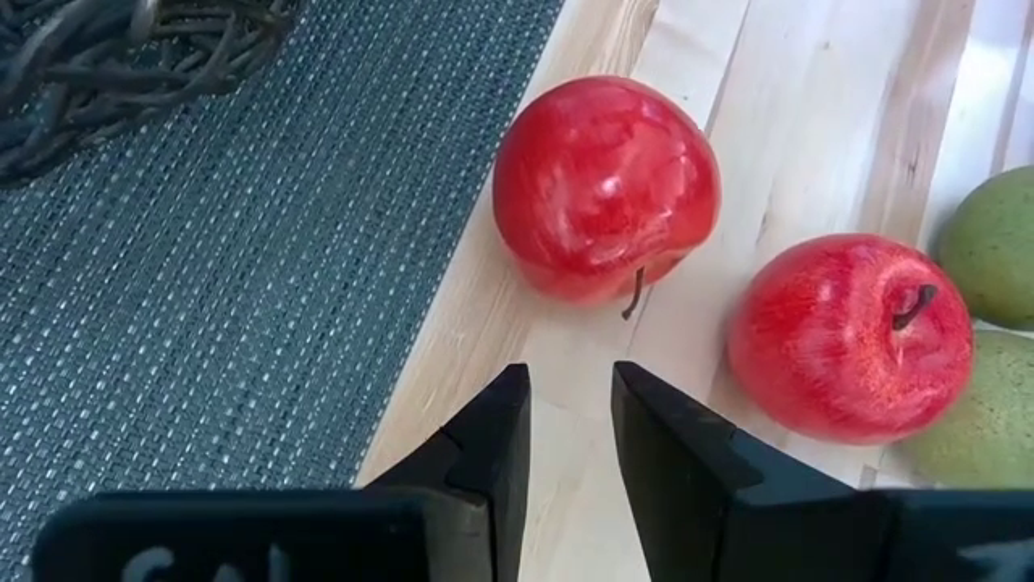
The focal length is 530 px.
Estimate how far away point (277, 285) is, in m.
0.201
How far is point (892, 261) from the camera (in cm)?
18.6
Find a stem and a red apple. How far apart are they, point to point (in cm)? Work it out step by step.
Stem: at (928, 290), depth ≈ 17.6 cm
Red apple: at (849, 346), depth ≈ 17.8 cm
Difference across the image ≈ 3.2 cm
Depth difference = 17.8 − 17.6 = 0.2 cm
Distance = √(difference across the image² + depth difference²) = √(3.2² + 0.2²) = 3.2 cm
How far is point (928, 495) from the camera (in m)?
0.035
